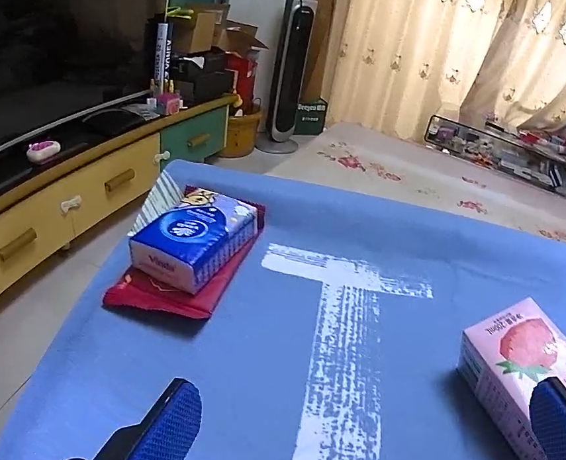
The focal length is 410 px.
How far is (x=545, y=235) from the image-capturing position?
5.038 feet

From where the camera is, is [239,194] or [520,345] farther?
[239,194]

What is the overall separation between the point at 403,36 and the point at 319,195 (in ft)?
8.411

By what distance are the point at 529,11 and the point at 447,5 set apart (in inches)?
21.43

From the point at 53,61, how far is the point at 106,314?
151.3cm

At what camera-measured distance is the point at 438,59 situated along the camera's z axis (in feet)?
7.881

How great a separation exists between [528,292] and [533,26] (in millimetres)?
2636

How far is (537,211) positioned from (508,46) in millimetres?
1235

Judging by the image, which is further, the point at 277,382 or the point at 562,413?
the point at 277,382

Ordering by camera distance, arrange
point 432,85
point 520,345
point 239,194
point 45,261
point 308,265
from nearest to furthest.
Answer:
point 520,345
point 308,265
point 239,194
point 45,261
point 432,85

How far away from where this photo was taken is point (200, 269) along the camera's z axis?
24.0 centimetres

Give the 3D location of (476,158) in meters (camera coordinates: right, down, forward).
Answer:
(1.148, -0.457, 2.242)

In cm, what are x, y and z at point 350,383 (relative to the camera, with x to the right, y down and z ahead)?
(3.4, 8.1, 20.3)

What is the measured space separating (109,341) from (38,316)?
1.175 m

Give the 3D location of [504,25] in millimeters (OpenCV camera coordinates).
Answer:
(1351, -1392, 2137)

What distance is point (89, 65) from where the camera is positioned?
1473mm

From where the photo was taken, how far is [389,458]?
0.542ft

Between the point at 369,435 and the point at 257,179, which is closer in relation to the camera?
the point at 369,435

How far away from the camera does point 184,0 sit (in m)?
2.027

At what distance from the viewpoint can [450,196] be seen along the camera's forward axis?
1.734 metres

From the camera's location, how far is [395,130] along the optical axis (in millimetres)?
2714

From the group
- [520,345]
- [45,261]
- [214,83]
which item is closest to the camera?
[520,345]

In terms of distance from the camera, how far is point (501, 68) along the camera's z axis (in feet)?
7.514
